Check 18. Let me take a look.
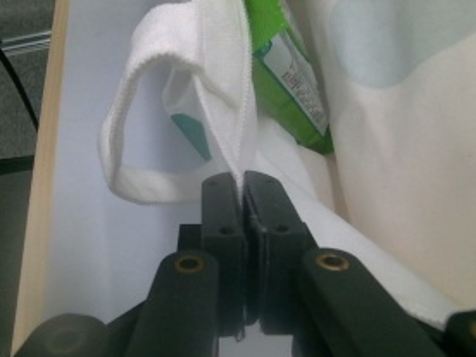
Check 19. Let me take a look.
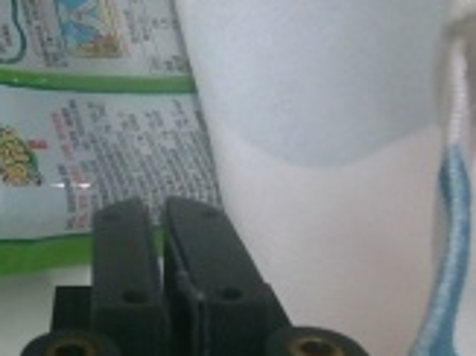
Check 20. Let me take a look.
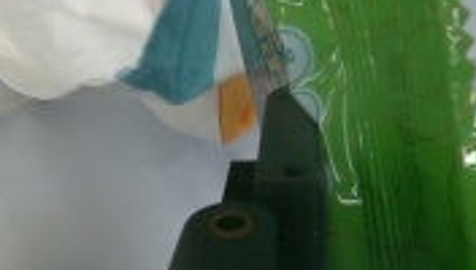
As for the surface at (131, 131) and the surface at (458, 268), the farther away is the surface at (131, 131).
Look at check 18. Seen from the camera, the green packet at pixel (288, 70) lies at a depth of 190 mm.
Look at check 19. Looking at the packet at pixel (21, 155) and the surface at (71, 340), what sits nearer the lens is the surface at (71, 340).
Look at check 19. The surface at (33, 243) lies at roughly 164 mm from the camera.
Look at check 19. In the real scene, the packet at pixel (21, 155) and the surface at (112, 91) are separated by 44 mm, point to point.
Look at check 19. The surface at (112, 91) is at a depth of 198 mm.
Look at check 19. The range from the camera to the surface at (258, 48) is 210 mm.
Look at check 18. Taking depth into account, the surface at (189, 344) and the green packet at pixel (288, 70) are 162 mm apart.
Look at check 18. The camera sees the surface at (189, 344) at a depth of 51 mm.
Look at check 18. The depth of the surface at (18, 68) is 1175 mm.
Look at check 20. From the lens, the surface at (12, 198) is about 363 mm away.
